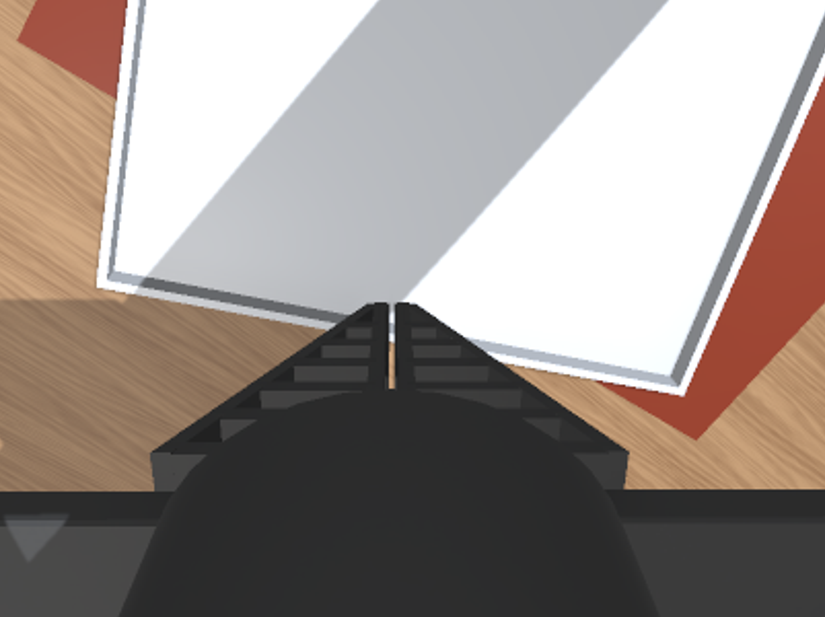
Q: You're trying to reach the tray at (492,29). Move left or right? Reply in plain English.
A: Relative to my fingers, the tray is on my right.
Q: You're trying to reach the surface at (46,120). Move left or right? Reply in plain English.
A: Relative to my fingers, the surface at (46,120) is on my left.
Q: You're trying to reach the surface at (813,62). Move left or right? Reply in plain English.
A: Relative to my fingers, the surface at (813,62) is on my right.
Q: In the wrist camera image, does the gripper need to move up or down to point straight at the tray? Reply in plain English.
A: To face the tray head-on, the arm should shift in its camera frame up.
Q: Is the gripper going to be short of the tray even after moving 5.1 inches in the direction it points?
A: yes
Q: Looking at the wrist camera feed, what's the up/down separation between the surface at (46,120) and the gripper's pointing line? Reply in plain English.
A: Measured in the wrist cam image, the surface at (46,120)'s vertical distance from the end effector's aim line is 0.3 inches up.
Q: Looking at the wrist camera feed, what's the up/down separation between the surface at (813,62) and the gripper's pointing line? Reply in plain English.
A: From the hand camera's perspective, the surface at (813,62) is offset from the gripper centerline by 1.2 inches up.
